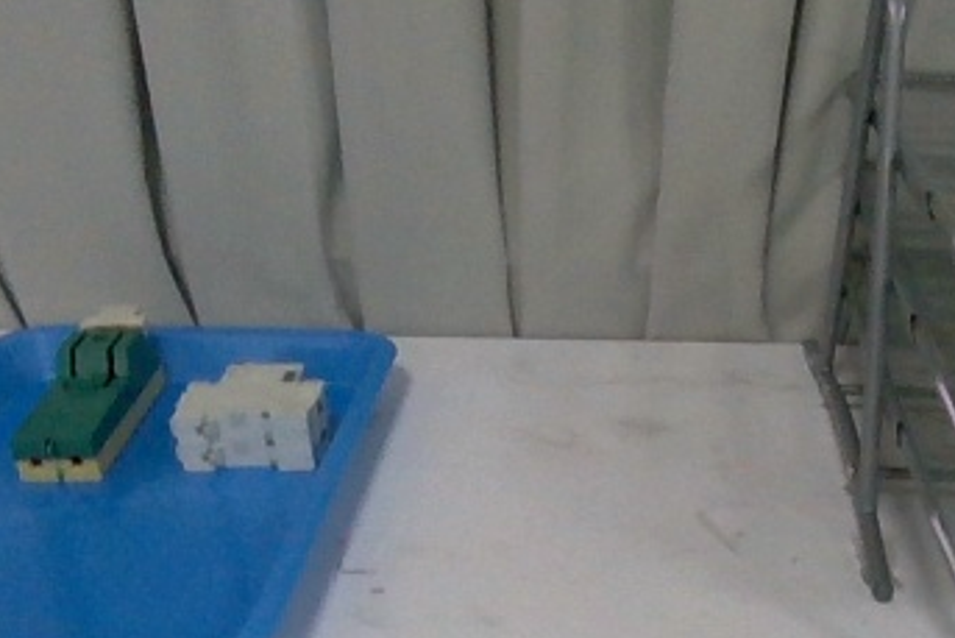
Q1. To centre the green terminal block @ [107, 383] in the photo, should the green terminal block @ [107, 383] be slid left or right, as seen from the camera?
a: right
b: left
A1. a

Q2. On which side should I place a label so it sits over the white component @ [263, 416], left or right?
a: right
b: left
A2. b

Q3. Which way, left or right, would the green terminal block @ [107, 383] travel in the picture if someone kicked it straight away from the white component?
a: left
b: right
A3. a

